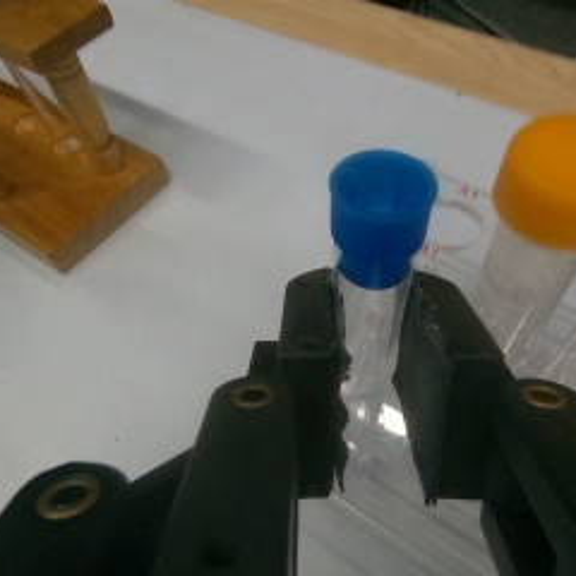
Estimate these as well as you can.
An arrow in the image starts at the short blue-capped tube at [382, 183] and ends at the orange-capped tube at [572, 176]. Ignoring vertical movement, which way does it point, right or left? right
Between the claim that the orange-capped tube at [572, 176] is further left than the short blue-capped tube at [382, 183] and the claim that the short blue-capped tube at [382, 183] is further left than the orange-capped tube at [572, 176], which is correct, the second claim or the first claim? the second claim
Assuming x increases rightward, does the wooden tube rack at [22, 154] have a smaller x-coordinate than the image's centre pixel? yes
